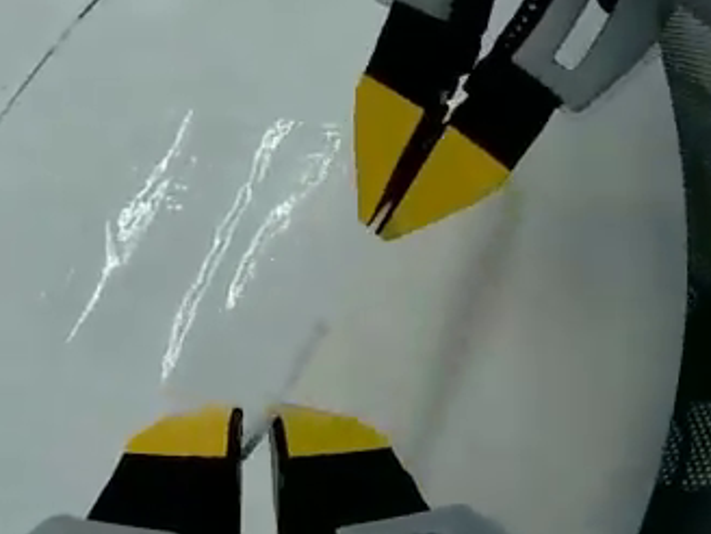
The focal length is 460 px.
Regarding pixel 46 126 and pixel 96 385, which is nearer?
pixel 96 385

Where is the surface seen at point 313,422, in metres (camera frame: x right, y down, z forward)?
(-0.008, 0.037, 0.104)

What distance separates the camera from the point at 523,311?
0.638ft

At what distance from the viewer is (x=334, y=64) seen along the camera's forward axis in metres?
0.282

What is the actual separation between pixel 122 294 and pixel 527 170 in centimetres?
23.0

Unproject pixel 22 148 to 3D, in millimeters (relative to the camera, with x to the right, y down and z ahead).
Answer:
(-296, -99, 324)

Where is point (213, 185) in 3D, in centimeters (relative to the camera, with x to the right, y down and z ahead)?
(-8.3, -4.7, 25.8)

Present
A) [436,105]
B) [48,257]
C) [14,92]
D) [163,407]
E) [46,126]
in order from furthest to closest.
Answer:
[14,92], [46,126], [48,257], [163,407], [436,105]

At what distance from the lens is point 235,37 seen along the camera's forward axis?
31.9 centimetres

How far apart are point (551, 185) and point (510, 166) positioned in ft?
0.335

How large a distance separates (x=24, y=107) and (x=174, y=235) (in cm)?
28.6

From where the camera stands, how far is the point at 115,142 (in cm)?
29.5

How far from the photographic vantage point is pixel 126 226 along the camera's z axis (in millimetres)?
257

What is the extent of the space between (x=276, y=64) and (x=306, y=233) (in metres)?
0.141

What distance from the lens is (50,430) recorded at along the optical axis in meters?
0.205

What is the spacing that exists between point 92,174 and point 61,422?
178mm

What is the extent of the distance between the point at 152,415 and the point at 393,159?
0.537ft

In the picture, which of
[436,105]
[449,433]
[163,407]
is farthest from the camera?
[163,407]

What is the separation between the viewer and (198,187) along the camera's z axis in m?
0.260

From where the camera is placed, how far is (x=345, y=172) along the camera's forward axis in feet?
0.798

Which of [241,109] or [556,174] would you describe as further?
[241,109]

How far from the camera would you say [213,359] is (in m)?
0.212

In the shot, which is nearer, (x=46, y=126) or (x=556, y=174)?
(x=556, y=174)
